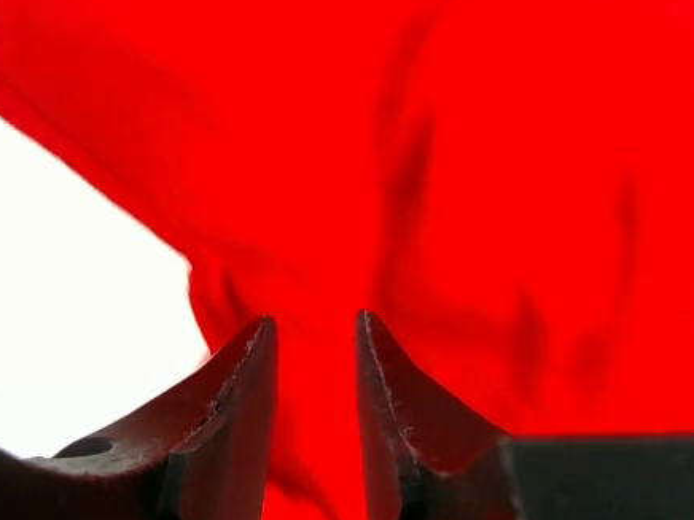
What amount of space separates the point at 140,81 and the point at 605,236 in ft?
0.562

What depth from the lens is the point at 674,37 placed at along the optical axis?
0.668 ft

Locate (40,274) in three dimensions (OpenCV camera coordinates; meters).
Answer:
(-0.119, 0.006, 0.242)

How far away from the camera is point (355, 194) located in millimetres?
222

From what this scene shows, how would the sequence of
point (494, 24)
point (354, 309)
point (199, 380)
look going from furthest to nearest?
1. point (354, 309)
2. point (494, 24)
3. point (199, 380)

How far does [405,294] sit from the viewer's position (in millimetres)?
228

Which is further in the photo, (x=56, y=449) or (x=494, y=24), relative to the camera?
(x=56, y=449)

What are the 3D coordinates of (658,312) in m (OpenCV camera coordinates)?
(0.110, 0.019, 0.223)

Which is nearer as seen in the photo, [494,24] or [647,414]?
[494,24]

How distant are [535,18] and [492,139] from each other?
4.1 cm

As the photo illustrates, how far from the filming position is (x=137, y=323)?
0.244 meters

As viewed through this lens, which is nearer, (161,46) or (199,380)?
(199,380)

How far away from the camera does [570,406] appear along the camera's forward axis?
0.765 ft

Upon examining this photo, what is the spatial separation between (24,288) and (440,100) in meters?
0.173

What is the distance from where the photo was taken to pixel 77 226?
0.236m

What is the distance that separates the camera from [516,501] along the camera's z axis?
0.035 metres

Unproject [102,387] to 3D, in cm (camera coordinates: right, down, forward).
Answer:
(-9.8, 5.1, 25.1)

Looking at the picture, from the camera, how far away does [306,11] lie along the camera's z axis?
0.690 ft

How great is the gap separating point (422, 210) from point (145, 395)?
13.2 cm

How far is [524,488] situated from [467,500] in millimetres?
11

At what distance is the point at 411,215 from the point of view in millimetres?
222

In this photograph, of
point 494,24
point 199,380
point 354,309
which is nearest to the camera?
point 199,380

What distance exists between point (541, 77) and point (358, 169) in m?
0.068
